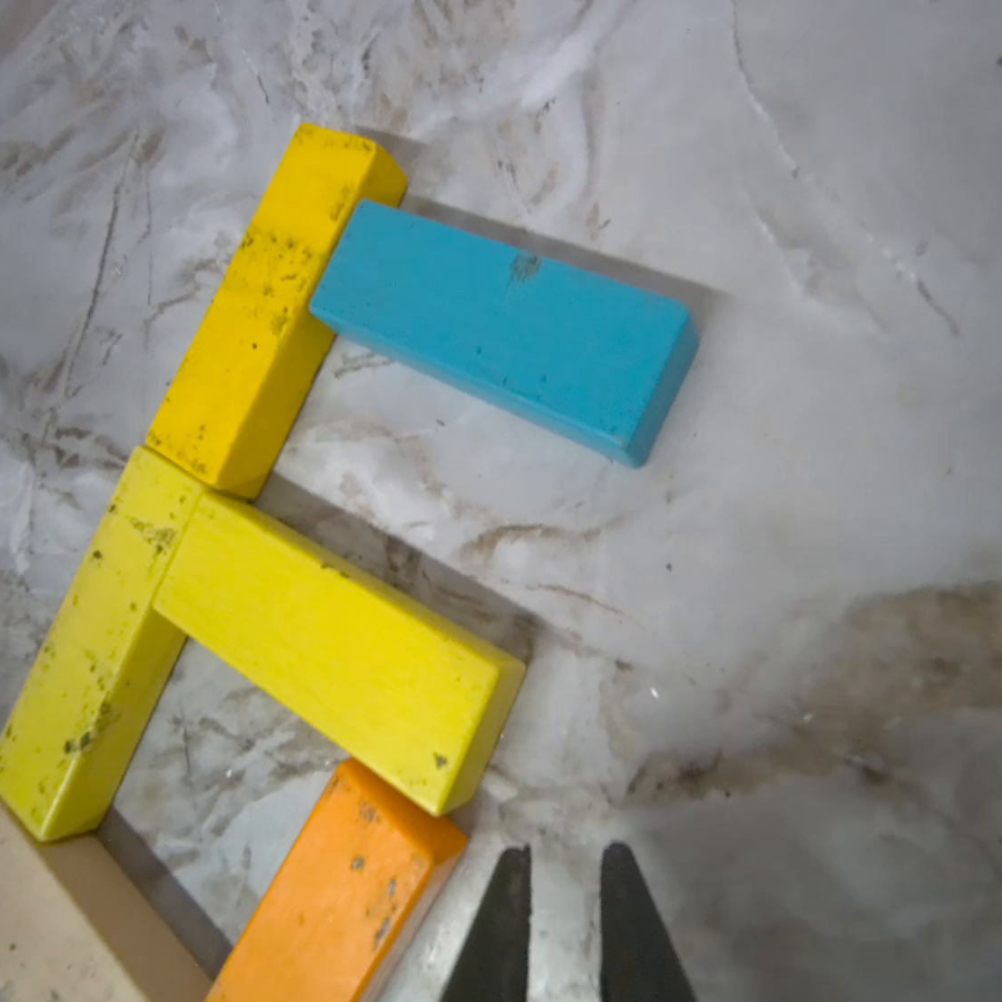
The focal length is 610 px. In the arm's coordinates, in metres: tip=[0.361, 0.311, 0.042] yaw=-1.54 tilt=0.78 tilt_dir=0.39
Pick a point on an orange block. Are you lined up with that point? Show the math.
Orange block: pixel (372, 859)
Going straight down, the gripper lands at: (609, 849)
Gap right in the image ≈ -0.044 m
Gap up in the image ≈ -0.003 m
Image right, in the arm's axes = (cos(yaw), sin(yaw)) = (cos(-1.54), sin(-1.54)) = (0.031, -1.000)
Image up, in the arm's axes = (-sin(yaw), cos(yaw)) = (1.000, 0.031)
Move = gap right * image right + gap up * image up = -0.044 * (0.031, -1.000) + (-0.003) * (1.000, 0.031) = (-0.004, 0.044) m
Goal = tip + move = (0.361, 0.311) + (-0.004, 0.044) = (0.357, 0.355) m
Distance to move = sqrt((-0.004)^2 + 0.044^2) = 0.044 m
Lined up (within 0.02 m)? 0.044 >= 0.02, so no
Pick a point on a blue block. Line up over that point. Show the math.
Blue block: pixel (575, 350)
Going straight down, the gripper lands at: (609, 849)
Gap right in the image ≈ 0.000 m
Gap up in the image ≈ 0.088 m
Image right, in the arm's axes = (cos(yaw), sin(yaw)) = (cos(-1.54), sin(-1.54)) = (0.031, -1.000)
Image up, in the arm's axes = (-sin(yaw), cos(yaw)) = (1.000, 0.031)
Move = gap right * image right + gap up * image up = 0.000 * (0.031, -1.000) + 0.088 * (1.000, 0.031) = (0.088, 0.003) m
Goal = tip + move = (0.361, 0.311) + (0.088, 0.003) = (0.449, 0.314) m
Distance to move = sqrt(0.088^2 + 0.003^2) = 0.088 m
Lined up already (within 0.02 m)? 0.088 >= 0.02, so no
